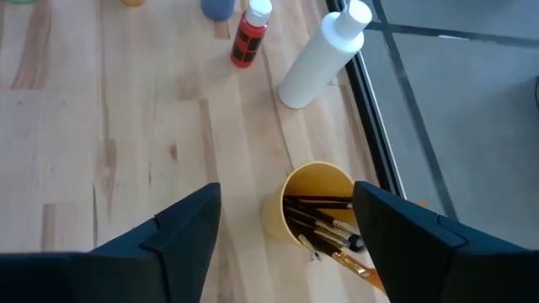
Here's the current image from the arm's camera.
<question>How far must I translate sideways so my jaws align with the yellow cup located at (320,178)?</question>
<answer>Right by 4.2 cm.</answer>
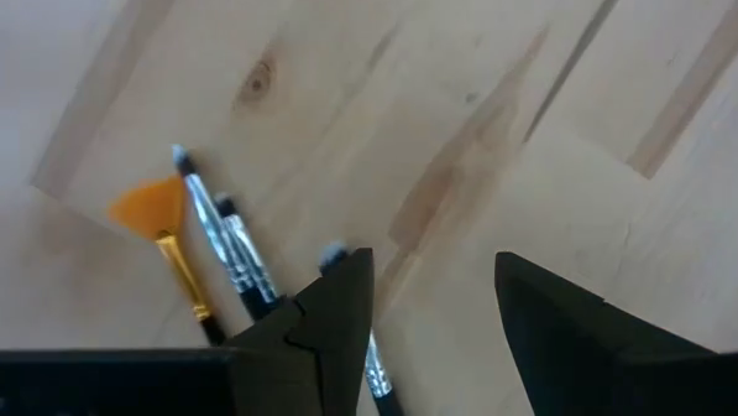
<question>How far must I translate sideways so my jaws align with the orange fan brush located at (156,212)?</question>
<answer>Left by 9.0 cm.</answer>
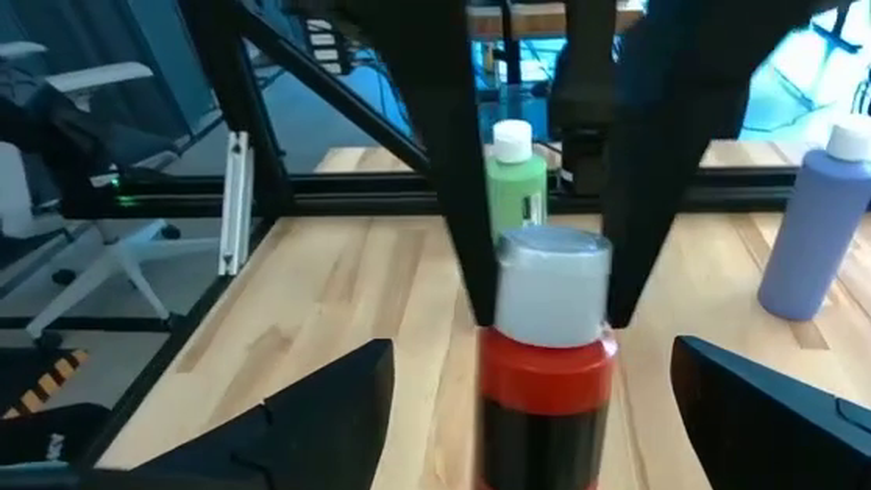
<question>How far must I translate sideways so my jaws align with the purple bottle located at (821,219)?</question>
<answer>Right by 22.7 cm.</answer>
